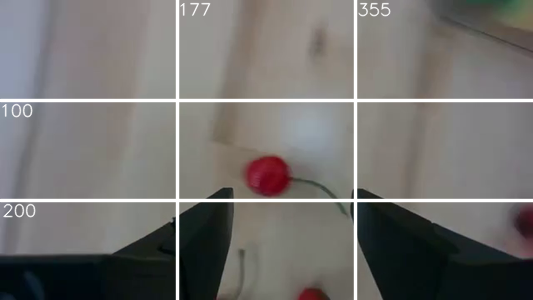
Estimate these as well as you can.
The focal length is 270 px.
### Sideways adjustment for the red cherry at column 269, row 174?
1.0 centimeters to the left

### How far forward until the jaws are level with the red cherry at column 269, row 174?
2.8 centimeters

